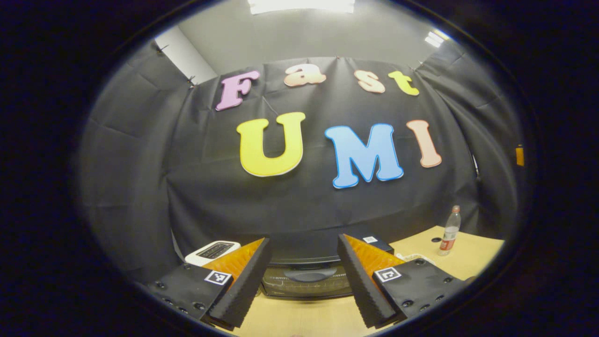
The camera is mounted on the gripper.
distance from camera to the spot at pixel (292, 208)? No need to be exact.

~25 inches.

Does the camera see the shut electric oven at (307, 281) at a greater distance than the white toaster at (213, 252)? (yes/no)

No.

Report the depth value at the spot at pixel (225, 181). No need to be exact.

~26 inches.

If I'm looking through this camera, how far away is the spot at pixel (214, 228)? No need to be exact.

~25 inches.

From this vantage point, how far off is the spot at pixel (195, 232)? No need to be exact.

~25 inches.

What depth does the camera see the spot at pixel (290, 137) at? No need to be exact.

~27 inches.

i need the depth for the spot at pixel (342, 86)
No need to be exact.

~29 inches.

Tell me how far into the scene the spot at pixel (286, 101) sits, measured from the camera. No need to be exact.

~29 inches.

